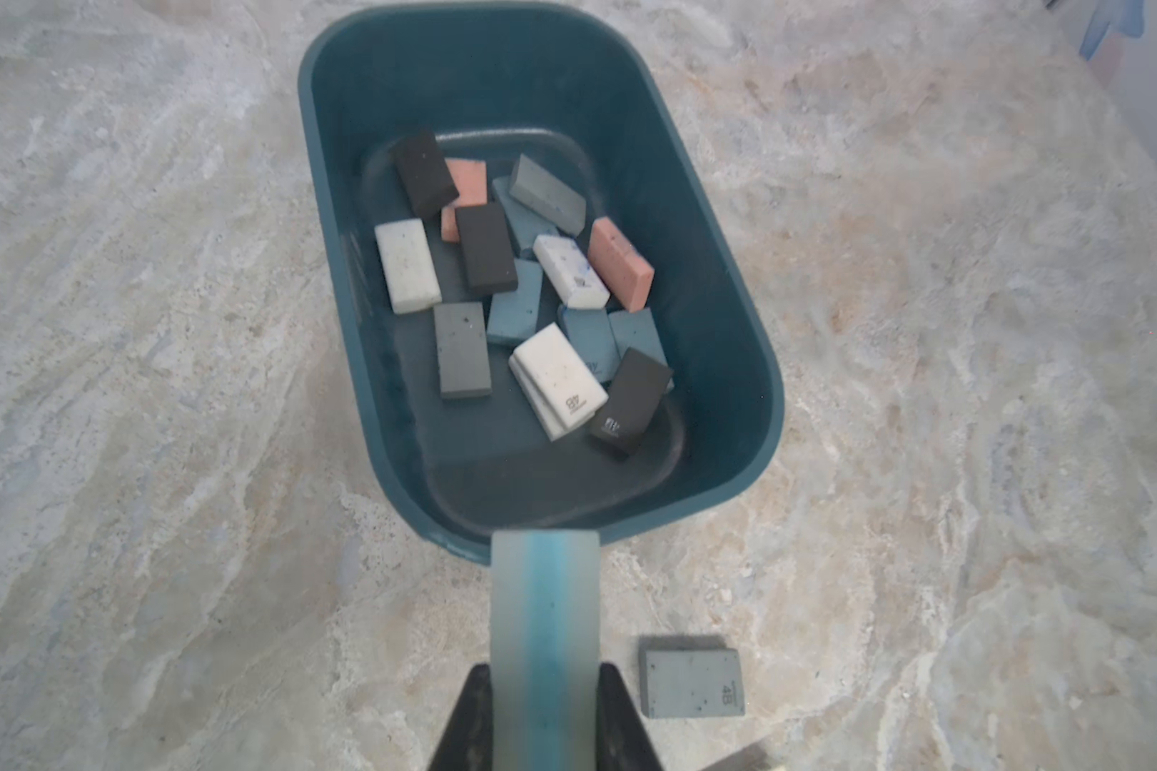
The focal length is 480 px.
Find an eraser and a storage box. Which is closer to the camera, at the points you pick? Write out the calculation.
Eraser: pixel (543, 606), depth ≈ 8.9 cm
Storage box: pixel (390, 73), depth ≈ 24.0 cm
Depths: 8.9 < 24.0
Answer: eraser
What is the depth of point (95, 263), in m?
0.228
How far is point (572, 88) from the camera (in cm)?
27.1
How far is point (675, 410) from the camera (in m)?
0.250
